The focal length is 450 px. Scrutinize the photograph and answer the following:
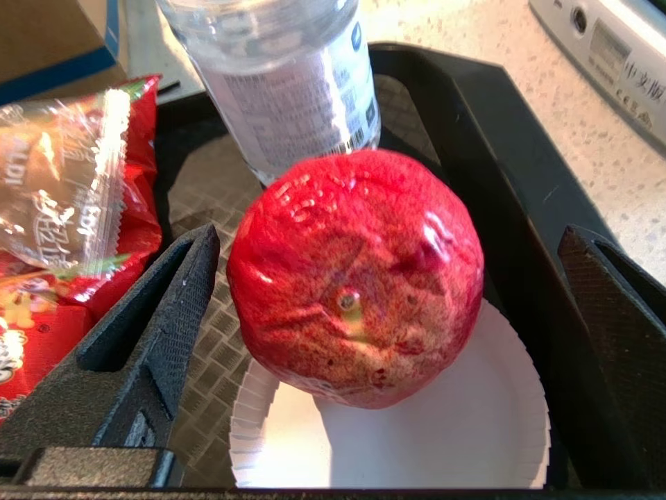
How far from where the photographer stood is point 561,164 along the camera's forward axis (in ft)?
0.596

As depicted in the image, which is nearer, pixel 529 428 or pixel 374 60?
pixel 529 428

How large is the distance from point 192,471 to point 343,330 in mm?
107

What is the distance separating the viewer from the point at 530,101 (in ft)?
0.798

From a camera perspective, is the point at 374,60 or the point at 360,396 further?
the point at 374,60

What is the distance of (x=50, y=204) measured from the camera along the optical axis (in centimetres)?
19.6

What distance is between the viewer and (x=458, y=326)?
0.119 m

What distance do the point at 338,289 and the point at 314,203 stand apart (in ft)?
0.078

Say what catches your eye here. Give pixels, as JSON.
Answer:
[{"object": "paper plate", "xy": [465, 431]}, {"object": "bottle", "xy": [291, 77]}]

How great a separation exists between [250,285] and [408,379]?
0.160ft

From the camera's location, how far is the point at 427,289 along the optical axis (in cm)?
11.5

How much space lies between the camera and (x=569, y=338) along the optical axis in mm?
152

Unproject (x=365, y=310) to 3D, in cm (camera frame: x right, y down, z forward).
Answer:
(0.9, 1.6, 11.6)

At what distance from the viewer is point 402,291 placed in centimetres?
11.6

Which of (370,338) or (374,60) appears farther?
(374,60)

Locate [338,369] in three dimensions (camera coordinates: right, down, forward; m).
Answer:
(0.002, 0.031, 0.117)

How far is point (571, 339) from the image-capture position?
5.95 inches
